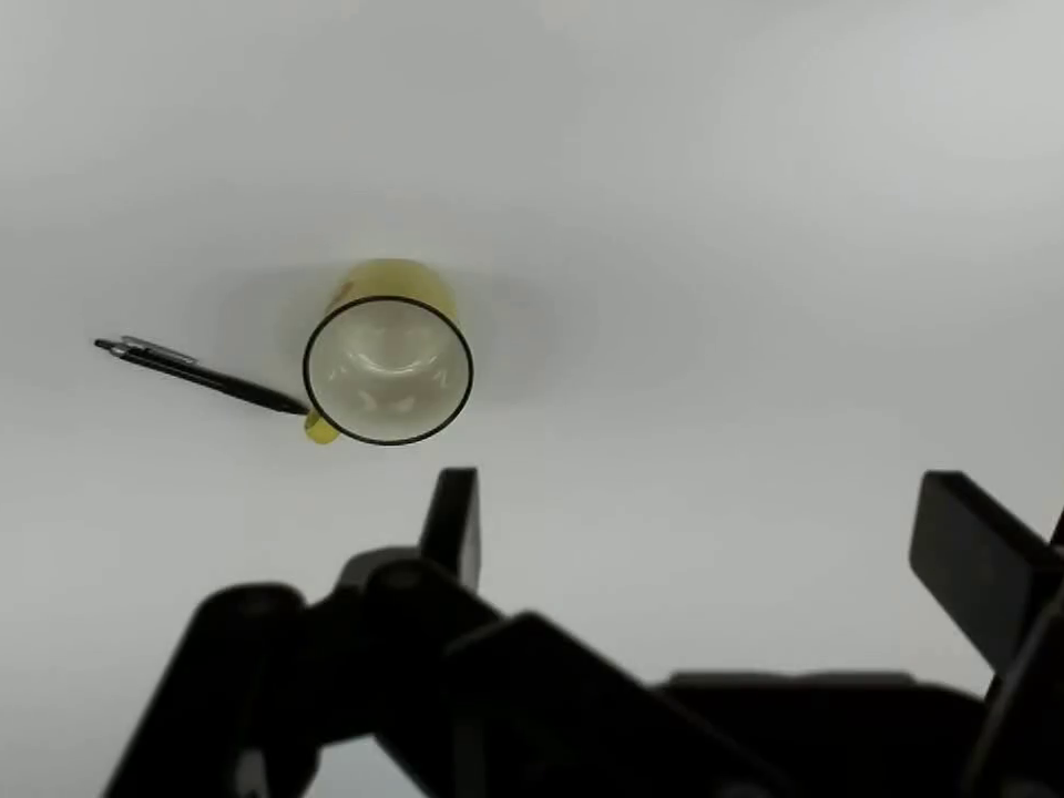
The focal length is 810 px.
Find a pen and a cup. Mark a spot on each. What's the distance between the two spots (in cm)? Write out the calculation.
Pen: at (133, 350), depth ≈ 53.1 cm
Cup: at (390, 369), depth ≈ 55.4 cm
Gap across the image ≈ 16.4 cm
Depth gap = 55.4 - 53.1 = 2.3 cm
Total distance = sqrt(gap across the image^2 + depth gap^2) = sqrt(16.4^2 + 2.3^2) = 16.6 cm
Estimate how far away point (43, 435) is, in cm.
55.3
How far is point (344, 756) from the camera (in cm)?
74.3
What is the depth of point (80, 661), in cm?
64.8
